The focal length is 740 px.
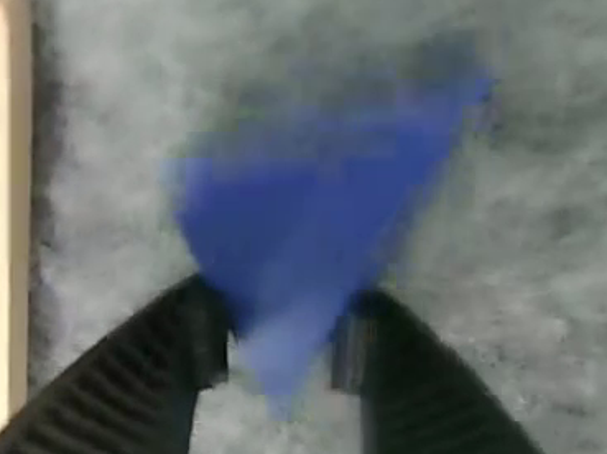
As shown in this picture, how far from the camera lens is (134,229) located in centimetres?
11.5

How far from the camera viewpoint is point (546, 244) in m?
0.114

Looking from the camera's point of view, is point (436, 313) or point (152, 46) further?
point (436, 313)

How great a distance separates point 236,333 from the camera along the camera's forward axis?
0.392ft

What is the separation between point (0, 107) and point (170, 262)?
3.5 cm

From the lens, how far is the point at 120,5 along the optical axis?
0.320 ft

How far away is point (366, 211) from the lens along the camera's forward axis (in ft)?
0.361

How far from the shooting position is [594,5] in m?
0.095

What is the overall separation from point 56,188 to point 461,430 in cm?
6.7

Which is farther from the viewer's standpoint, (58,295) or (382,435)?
(58,295)

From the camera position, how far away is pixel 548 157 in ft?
0.349

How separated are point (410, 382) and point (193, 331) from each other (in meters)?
0.033

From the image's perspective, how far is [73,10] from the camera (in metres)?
0.098

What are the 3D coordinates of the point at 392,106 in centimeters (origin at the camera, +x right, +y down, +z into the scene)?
(1.2, -1.7, 10.3)

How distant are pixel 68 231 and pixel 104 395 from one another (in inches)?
1.19

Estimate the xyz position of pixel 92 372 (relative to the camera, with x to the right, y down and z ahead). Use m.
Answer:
(-0.028, 0.019, 0.100)

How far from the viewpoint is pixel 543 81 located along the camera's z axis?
10.1 centimetres

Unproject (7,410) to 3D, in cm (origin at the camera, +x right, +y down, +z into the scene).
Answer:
(-4.8, 3.0, 12.3)

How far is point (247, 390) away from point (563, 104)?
0.071 meters

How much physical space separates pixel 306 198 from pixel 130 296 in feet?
0.114
